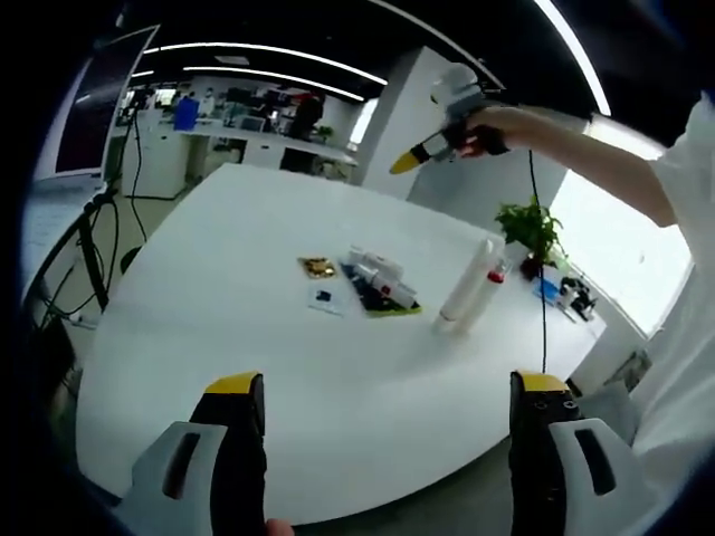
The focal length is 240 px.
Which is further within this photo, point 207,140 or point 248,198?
point 207,140

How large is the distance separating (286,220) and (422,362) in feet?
1.474

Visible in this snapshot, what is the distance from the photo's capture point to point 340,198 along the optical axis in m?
0.869

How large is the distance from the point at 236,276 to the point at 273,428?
0.780 feet

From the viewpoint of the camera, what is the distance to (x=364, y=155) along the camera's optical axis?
2703 millimetres

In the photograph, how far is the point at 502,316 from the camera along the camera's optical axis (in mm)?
543

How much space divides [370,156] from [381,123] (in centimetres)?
45.7

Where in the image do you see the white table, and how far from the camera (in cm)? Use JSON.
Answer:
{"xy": [223, 335], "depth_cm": 22.9}

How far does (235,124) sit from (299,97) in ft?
5.889

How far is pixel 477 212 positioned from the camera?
2.751m

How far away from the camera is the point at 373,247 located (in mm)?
592

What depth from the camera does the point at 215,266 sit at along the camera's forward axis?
31.2cm

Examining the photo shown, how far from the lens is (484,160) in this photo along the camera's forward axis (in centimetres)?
262.1

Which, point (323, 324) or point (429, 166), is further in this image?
point (429, 166)

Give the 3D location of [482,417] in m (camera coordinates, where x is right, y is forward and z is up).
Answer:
(0.141, 0.262, -0.197)

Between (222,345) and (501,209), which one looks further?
(501,209)

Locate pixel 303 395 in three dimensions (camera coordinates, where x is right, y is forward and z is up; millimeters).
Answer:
(-80, 214, -126)

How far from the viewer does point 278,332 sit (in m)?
0.271

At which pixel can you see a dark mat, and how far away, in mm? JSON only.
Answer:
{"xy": [377, 295], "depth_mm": 415}
